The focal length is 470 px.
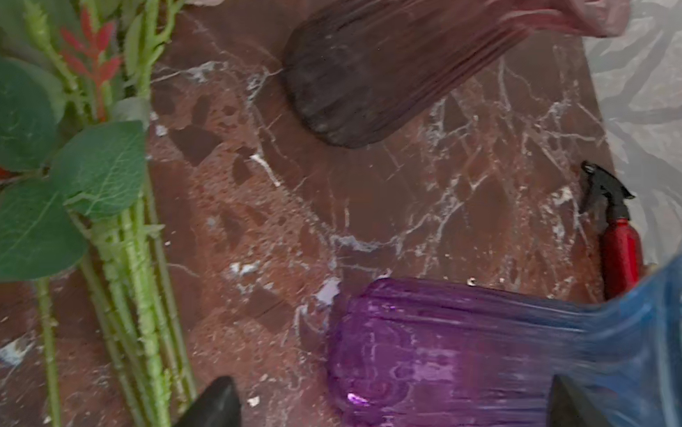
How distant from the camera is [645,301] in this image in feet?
0.60

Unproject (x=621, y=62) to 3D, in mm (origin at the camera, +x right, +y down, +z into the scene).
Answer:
(467, -232, 706)

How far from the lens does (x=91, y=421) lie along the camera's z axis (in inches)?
10.11

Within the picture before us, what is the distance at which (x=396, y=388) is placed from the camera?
0.28 meters

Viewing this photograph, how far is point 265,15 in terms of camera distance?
1.125 ft

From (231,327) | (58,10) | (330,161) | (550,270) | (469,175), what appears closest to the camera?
(58,10)

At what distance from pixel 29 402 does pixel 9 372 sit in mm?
16

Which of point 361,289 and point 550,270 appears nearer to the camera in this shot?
point 361,289

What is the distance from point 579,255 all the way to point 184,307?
478 mm

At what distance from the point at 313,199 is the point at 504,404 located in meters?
0.18

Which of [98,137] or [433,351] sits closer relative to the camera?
[98,137]

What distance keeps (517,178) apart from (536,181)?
4.3 cm

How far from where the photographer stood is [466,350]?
0.26m

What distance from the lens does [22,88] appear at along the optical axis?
0.582ft

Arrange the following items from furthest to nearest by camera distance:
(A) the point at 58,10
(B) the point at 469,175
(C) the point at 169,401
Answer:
(B) the point at 469,175, (C) the point at 169,401, (A) the point at 58,10

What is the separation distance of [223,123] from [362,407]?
0.19m

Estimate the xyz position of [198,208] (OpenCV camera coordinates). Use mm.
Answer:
(-84, -5, 298)

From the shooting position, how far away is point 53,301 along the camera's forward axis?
0.828 feet

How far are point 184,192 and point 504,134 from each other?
1.183 ft

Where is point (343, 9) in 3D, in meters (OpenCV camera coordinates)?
(0.002, -0.124, 0.290)

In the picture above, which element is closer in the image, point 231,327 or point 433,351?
point 433,351

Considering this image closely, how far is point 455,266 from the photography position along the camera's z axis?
0.43 metres

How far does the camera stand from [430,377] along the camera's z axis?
26.8 cm
